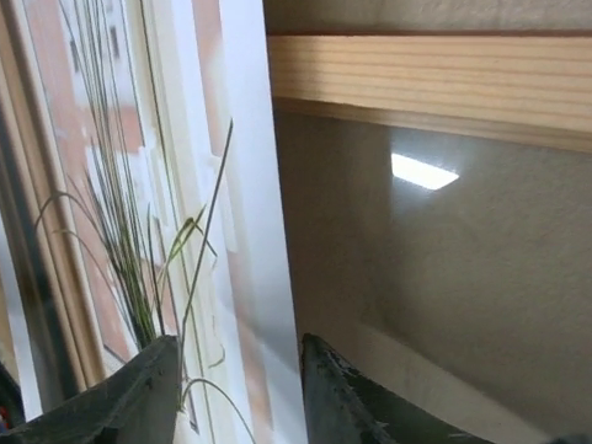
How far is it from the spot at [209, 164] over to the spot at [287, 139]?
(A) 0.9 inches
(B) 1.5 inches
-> A
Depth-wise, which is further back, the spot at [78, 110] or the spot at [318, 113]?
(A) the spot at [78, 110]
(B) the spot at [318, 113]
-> A
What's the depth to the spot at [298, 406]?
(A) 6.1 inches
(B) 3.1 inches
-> A
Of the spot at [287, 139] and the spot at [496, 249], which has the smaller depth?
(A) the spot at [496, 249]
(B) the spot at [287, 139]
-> A
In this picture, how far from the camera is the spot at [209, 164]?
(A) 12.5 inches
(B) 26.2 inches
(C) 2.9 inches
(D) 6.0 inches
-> D
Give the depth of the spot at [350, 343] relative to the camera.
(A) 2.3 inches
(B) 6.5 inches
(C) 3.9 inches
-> B
